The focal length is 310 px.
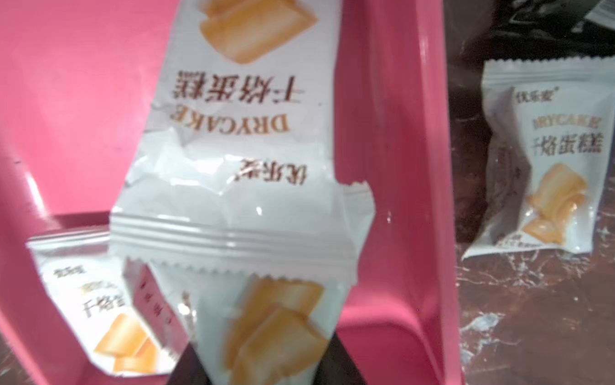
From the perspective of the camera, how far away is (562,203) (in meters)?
0.142

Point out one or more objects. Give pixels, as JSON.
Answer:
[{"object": "white cookie packet", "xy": [273, 344]}]

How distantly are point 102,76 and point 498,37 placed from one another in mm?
162

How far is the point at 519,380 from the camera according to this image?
17.8cm

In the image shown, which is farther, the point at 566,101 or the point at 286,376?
the point at 566,101

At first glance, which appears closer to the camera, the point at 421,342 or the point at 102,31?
the point at 102,31

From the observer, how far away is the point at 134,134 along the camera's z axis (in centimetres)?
11.2

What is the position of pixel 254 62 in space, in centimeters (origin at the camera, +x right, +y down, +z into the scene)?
(-1.3, -3.0, 7.2)

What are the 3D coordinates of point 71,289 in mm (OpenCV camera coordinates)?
(-98, 38, 118)

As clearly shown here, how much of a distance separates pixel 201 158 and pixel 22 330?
126 mm

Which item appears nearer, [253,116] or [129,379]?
[253,116]

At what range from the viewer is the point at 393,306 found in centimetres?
14.0

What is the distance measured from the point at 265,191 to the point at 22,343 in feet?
0.448

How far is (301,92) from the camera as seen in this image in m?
0.070

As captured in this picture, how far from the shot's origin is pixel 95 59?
100mm

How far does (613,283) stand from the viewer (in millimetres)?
170

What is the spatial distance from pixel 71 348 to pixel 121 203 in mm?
123

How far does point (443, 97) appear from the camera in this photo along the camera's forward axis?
3.07 inches
